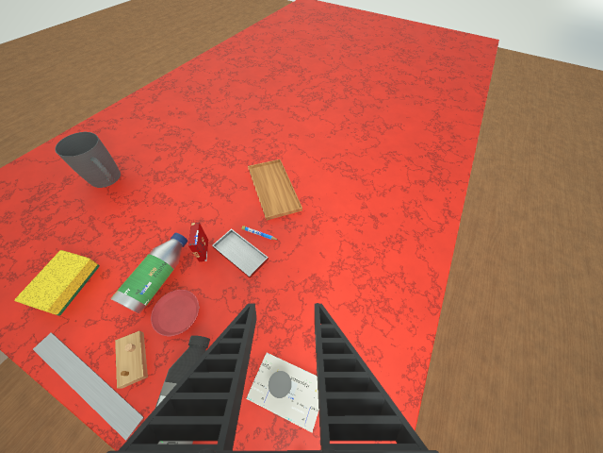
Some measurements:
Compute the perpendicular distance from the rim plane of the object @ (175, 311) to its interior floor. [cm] 1.0 centimeters.
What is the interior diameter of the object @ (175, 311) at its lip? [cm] 7.7 centimeters.
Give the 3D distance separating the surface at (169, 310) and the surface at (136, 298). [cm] 5.8 centimeters.
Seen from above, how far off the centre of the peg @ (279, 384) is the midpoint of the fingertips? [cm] 2.7 centimeters.
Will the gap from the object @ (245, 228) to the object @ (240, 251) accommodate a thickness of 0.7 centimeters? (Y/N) Y.
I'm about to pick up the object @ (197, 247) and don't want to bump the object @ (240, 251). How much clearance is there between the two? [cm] 1.1 centimeters.
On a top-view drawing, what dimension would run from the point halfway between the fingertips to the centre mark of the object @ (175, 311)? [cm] 21.5 centimeters.
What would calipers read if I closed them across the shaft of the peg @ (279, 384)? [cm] 3.3 centimeters.
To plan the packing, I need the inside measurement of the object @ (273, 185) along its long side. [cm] 16.7 centimeters.
